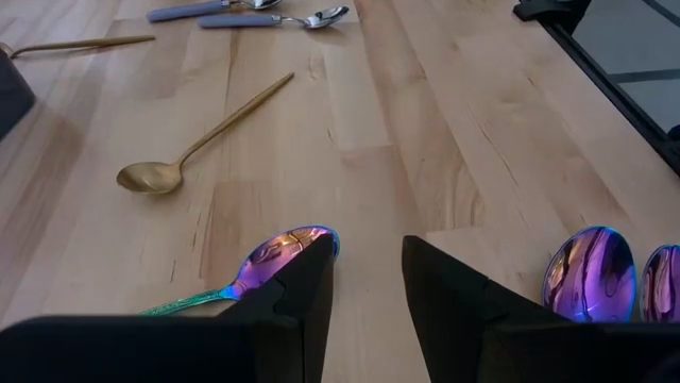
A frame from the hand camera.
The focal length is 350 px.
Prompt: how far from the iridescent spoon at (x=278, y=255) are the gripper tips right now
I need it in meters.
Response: Around 0.090 m to the iridescent spoon at (x=278, y=255).

